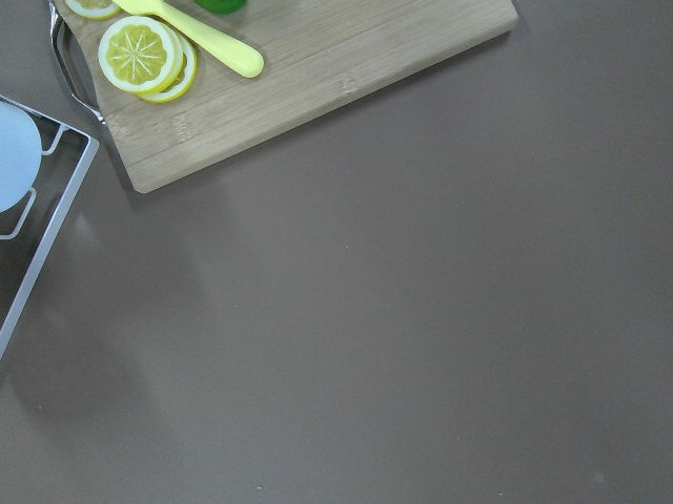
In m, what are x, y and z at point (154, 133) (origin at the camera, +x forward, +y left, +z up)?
(0.380, 0.142, 0.094)

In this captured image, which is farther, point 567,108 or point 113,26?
point 567,108

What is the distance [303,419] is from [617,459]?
0.249m

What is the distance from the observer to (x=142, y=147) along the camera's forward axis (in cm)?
38.0

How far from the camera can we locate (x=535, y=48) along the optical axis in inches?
15.58

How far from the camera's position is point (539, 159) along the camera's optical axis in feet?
1.286

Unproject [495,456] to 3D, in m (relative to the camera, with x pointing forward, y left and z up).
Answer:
(0.383, -0.124, -0.158)

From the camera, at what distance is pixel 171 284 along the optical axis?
39.2cm

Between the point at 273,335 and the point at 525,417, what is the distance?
208 millimetres

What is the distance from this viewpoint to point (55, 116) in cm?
39.7

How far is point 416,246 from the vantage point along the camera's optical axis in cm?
39.1

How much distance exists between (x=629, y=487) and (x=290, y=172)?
0.365m

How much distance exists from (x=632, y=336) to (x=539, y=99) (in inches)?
7.99

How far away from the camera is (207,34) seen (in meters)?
0.374

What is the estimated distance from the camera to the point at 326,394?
38.7 centimetres

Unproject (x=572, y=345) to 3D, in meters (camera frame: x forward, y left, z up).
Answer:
(0.386, -0.186, -0.072)

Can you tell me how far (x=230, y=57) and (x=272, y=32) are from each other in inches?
1.58

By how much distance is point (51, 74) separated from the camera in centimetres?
39.9

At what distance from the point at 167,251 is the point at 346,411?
19.1 cm
